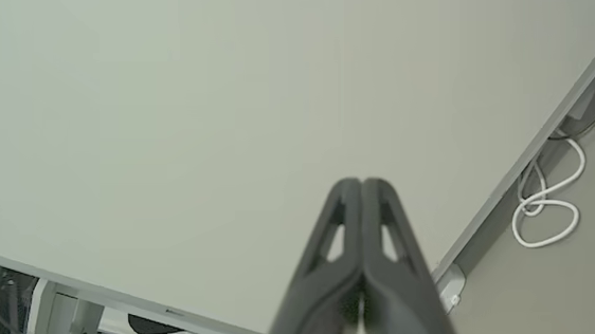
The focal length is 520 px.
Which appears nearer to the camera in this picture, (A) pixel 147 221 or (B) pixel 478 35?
(B) pixel 478 35

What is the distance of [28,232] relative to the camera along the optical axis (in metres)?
0.96

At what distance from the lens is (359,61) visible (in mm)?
738

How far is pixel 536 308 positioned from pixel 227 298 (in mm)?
570

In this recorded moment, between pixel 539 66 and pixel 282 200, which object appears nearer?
pixel 539 66

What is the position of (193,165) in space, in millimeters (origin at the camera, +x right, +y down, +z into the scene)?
(-167, -2, 856)

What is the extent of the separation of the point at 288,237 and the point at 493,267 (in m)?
0.38

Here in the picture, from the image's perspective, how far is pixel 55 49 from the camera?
76.2cm

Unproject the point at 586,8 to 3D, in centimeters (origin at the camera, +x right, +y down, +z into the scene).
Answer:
(39.8, -22.1, 66.9)

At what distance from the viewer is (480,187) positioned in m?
0.84

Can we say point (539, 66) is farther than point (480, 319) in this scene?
No

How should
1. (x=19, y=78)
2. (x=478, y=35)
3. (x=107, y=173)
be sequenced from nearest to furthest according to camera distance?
(x=478, y=35), (x=19, y=78), (x=107, y=173)

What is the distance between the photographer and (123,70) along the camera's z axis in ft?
2.53

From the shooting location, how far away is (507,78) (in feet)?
2.40

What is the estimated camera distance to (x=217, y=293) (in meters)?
1.01

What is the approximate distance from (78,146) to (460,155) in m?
0.60

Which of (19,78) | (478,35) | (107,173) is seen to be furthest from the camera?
(107,173)

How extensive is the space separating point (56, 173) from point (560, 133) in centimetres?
83.5

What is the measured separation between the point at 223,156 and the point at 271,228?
16.3cm

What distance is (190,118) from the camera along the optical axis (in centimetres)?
81.0

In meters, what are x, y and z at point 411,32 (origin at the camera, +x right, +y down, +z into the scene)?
(0.157, -0.189, 0.708)

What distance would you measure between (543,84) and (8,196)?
34.61 inches

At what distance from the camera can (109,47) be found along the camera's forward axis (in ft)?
2.48
